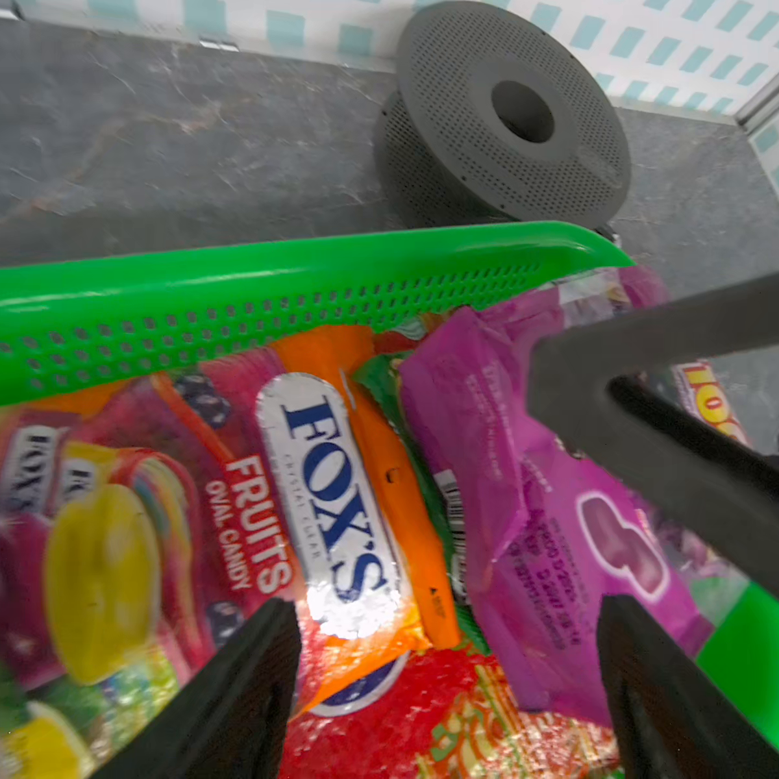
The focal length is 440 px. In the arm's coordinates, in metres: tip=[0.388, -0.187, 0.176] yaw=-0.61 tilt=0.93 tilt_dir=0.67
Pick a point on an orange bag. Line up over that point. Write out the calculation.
Orange bag: pixel (331, 485)
Going straight down, the gripper lands at: (366, 607)
Offset right in the picture ~ -0.017 m
Offset up in the picture ~ 0.040 m
Picture right, in the arm's axes = (cos(yaw), sin(yaw)) = (cos(-0.61), sin(-0.61)) = (0.820, -0.573)
Picture up, in the arm's axes = (-sin(yaw), cos(yaw)) = (0.573, 0.820)
Move = offset right * picture right + offset up * picture up = -0.017 * (0.820, -0.573) + 0.040 * (0.573, 0.820) = (0.009, 0.043) m
Goal = tip + move = (0.388, -0.187) + (0.009, 0.043) = (0.397, -0.144) m
Length of the move = sqrt(0.009**2 + 0.043**2) = 0.044 m
Lined up before the move (within 0.02 m)? 0.044 >= 0.02, so no
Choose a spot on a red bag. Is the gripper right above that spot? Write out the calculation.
Red bag: pixel (385, 735)
Going straight down, the gripper lands at: (366, 607)
Offset right in the picture ~ 0.014 m
Offset up in the picture ~ -0.043 m
Picture right, in the arm's axes = (cos(yaw), sin(yaw)) = (cos(-0.61), sin(-0.61)) = (0.820, -0.573)
Picture up, in the arm's axes = (-sin(yaw), cos(yaw)) = (0.573, 0.820)
Move = offset right * picture right + offset up * picture up = 0.014 * (0.820, -0.573) + (-0.043) * (0.573, 0.820) = (-0.013, -0.043) m
Goal = tip + move = (0.388, -0.187) + (-0.013, -0.043) = (0.375, -0.230) m
Length of the move = sqrt((-0.013)**2 + (-0.043)**2) = 0.045 m
Lined up (within 0.02 m)? 0.045 >= 0.02, so no
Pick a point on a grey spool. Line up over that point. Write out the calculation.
Grey spool: pixel (513, 114)
Going straight down, the gripper lands at: (366, 607)
Offset right in the picture ~ 0.100 m
Offset up in the picture ~ 0.318 m
Picture right, in the arm's axes = (cos(yaw), sin(yaw)) = (cos(-0.61), sin(-0.61)) = (0.820, -0.573)
Picture up, in the arm's axes = (-sin(yaw), cos(yaw)) = (0.573, 0.820)
Move = offset right * picture right + offset up * picture up = 0.100 * (0.820, -0.573) + 0.318 * (0.573, 0.820) = (0.264, 0.203) m
Goal = tip + move = (0.388, -0.187) + (0.264, 0.203) = (0.652, 0.016) m
Length of the move = sqrt(0.264**2 + 0.203**2) = 0.333 m
Lined up before the move (within 0.02 m)? 0.333 >= 0.02, so no
